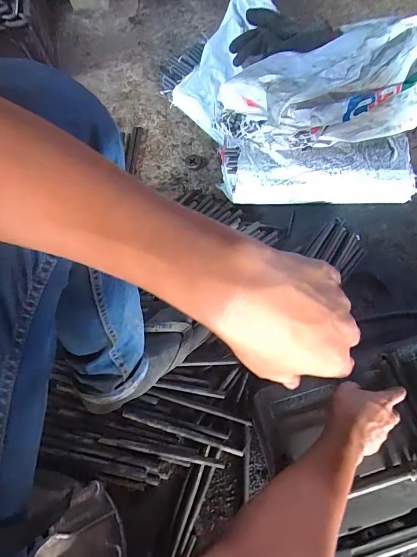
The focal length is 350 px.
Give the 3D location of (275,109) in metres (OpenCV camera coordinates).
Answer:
(0.106, -0.266, 0.541)

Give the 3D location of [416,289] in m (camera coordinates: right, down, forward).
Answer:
(0.407, 0.021, 0.666)

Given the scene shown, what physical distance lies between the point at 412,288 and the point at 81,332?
60.7 cm

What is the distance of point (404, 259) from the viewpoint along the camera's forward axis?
0.694m

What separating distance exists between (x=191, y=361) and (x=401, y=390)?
33.8 cm

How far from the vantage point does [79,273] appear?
34.0 cm

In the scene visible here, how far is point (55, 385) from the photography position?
63.6cm

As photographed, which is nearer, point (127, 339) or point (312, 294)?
point (312, 294)

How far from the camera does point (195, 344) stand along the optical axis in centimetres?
61.7

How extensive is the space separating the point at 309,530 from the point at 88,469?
1.398 feet

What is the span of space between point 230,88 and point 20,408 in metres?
0.550

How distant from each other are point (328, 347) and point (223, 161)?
1.896ft

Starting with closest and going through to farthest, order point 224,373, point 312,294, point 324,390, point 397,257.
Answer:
point 312,294 < point 324,390 < point 224,373 < point 397,257

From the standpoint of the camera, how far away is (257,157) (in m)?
0.682

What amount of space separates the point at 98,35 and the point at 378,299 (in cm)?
106.8

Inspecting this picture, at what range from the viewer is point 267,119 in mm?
592

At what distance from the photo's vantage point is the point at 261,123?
60.7 cm

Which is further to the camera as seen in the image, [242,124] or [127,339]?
[242,124]

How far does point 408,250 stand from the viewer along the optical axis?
0.699 meters

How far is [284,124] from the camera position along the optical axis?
555 millimetres

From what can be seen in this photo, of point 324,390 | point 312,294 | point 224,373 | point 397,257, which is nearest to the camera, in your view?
point 312,294

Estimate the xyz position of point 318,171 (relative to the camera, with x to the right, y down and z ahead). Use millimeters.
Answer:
(217, -211, 673)

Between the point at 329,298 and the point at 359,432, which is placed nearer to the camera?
the point at 329,298
